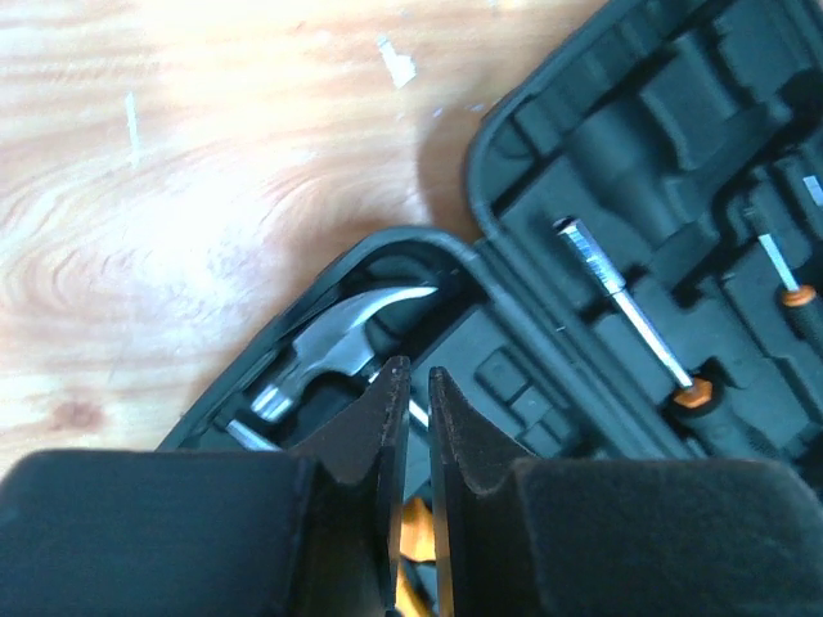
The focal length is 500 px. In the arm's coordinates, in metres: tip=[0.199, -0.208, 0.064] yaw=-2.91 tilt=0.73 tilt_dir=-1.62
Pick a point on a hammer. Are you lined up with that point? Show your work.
Hammer: at (332, 346)
Where the gripper would land if lowered vertically: (391, 342)
Gap right in the image ≈ -0.022 m
Gap up in the image ≈ 0.002 m
Image right, in the arm's axes = (cos(yaw), sin(yaw)) = (cos(-2.91), sin(-2.91)) = (-0.973, -0.230)
Image up, in the arm's axes = (-sin(yaw), cos(yaw)) = (0.230, -0.973)
Move = gap right × image right + gap up × image up = -0.022 × (-0.973, -0.230) + 0.002 × (0.230, -0.973) = (0.022, 0.003) m
New position = tip + move = (0.199, -0.208) + (0.022, 0.003) = (0.221, -0.205) m
Length of the move = √(0.022² + 0.003²) = 0.022 m
Lined up (within 0.02 m)? 0.022 ≥ 0.02, so no
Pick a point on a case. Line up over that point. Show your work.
Case: at (670, 121)
Where the gripper would land if lowered vertically: (391, 342)
Gap right in the image ≈ 0.102 m
Gap up in the image ≈ 0.084 m
Image right, in the arm's axes = (cos(yaw), sin(yaw)) = (cos(-2.91), sin(-2.91)) = (-0.973, -0.230)
Image up, in the arm's axes = (-sin(yaw), cos(yaw)) = (0.230, -0.973)
Move = gap right × image right + gap up × image up = 0.102 × (-0.973, -0.230) + 0.084 × (0.230, -0.973) = (-0.080, -0.105) m
New position = tip + move = (0.199, -0.208) + (-0.080, -0.105) = (0.119, -0.313) m
Length of the move = √((-0.080)² + (-0.105)²) = 0.132 m
Already lined up (within 0.02 m)? 0.132 ≥ 0.02, so no
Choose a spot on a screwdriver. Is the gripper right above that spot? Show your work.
Screwdriver: at (704, 410)
Where the gripper would land if lowered vertically: (391, 342)
Gap right in the image ≈ 0.132 m
Gap up in the image ≈ -0.030 m
Image right, in the arm's axes = (cos(yaw), sin(yaw)) = (cos(-2.91), sin(-2.91)) = (-0.973, -0.230)
Image up, in the arm's axes = (-sin(yaw), cos(yaw)) = (0.230, -0.973)
Move = gap right × image right + gap up × image up = 0.132 × (-0.973, -0.230) + (-0.030) × (0.230, -0.973) = (-0.135, -0.001) m
New position = tip + move = (0.199, -0.208) + (-0.135, -0.001) = (0.064, -0.209) m
Length of the move = √((-0.135)² + (-0.001)²) = 0.135 m
Lined up (within 0.02 m)? 0.135 ≥ 0.02, so no
